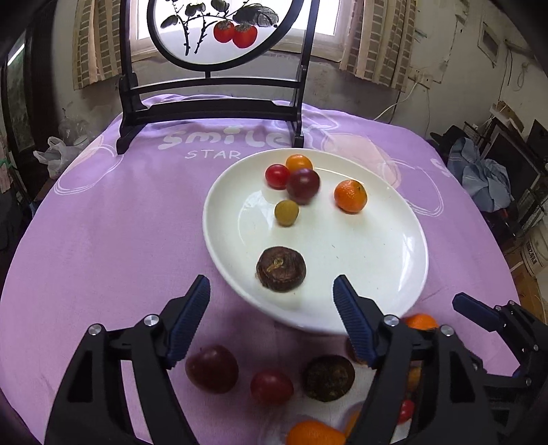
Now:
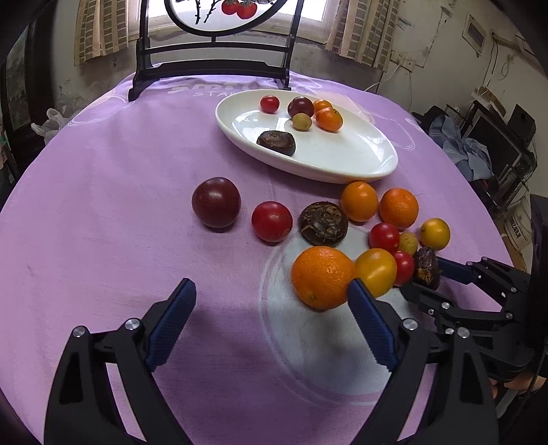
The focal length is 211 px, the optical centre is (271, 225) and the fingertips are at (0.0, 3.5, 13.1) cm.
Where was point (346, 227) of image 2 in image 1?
[351, 383]
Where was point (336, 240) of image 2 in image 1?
[338, 397]
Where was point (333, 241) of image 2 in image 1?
[335, 400]
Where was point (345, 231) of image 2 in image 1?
[349, 388]
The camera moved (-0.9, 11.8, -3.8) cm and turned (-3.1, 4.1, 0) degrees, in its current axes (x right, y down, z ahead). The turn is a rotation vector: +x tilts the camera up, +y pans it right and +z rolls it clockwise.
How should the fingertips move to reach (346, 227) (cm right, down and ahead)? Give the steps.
Same point in image 1: (351, 383)
Lens distortion: too large to triangulate
Depth ≈ 17.3 cm
Right of the camera ≈ 6.5 cm
Down from the camera ≈ 0.2 cm
From the fingertips = (right, down, depth) - fingertips = (6.5, 0.2, 17.3) - (0.0, 3.5, 13.1) = (6.5, -3.3, 4.2) cm
Would closing now pinch that exact spot? no
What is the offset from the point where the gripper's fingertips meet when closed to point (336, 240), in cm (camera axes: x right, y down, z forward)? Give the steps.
Same point in image 1: (338, 397)
Lens distortion: too large to triangulate
Depth ≈ 16.7 cm
Right of the camera ≈ 5.4 cm
Down from the camera ≈ 1.2 cm
From the fingertips = (right, down, depth) - fingertips = (5.4, 1.2, 16.7) - (0.0, 3.5, 13.1) = (5.4, -2.3, 3.6) cm
Would closing now pinch that exact spot? no
